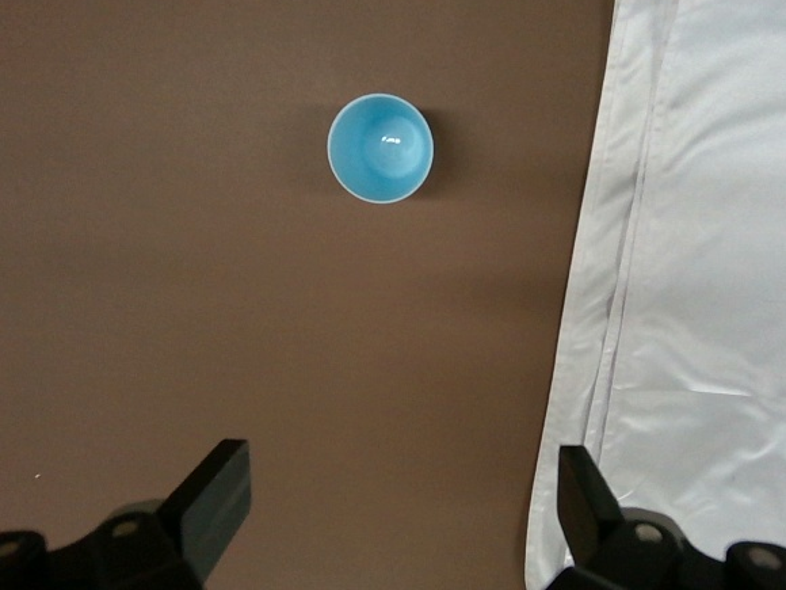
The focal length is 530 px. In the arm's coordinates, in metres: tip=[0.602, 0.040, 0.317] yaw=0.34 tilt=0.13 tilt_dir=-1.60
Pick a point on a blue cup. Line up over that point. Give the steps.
Blue cup: pixel (381, 141)
Where the gripper would land: (443, 264)
Gap right in the picture ~ -0.053 m
Gap up in the picture ~ 0.109 m
Picture right, in the arm's axes = (cos(yaw), sin(yaw)) = (cos(0.34), sin(0.34)) = (0.943, 0.333)
Picture up, in the arm's axes = (-sin(yaw), cos(yaw)) = (-0.333, 0.943)
Move = gap right * picture right + gap up * picture up = -0.053 * (0.943, 0.333) + 0.109 * (-0.333, 0.943) = (-0.086, 0.085) m
New position = tip + move = (0.602, 0.040) + (-0.086, 0.085) = (0.516, 0.125) m
Length of the move = sqrt((-0.086)**2 + 0.085**2) = 0.121 m
Lined up before the move (within 0.02 m)? 0.121 >= 0.02, so no
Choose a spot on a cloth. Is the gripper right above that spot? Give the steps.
Cloth: pixel (709, 383)
Where the gripper would land: (443, 264)
Gap right in the picture ~ 0.249 m
Gap up in the picture ~ -0.116 m
Picture right, in the arm's axes = (cos(yaw), sin(yaw)) = (cos(0.34), sin(0.34)) = (0.943, 0.333)
Picture up, in the arm's axes = (-sin(yaw), cos(yaw)) = (-0.333, 0.943)
Move = gap right * picture right + gap up * picture up = 0.249 * (0.943, 0.333) + (-0.116) * (-0.333, 0.943) = (0.273, -0.026) m
New position = tip + move = (0.602, 0.040) + (0.273, -0.026) = (0.875, 0.014) m
Length of the move = sqrt(0.273**2 + (-0.026)**2) = 0.274 m
Lined up (within 0.02 m)? 0.274 >= 0.02, so no
